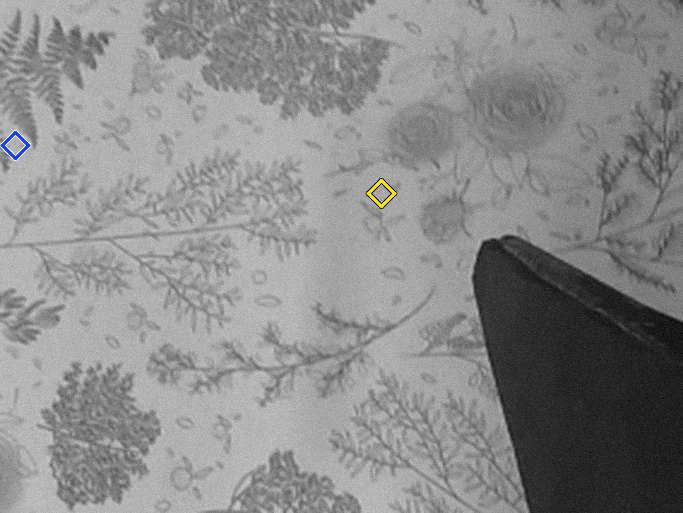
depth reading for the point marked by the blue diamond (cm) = 46.7
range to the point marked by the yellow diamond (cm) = 41.3
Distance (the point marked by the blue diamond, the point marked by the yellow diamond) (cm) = 19.4
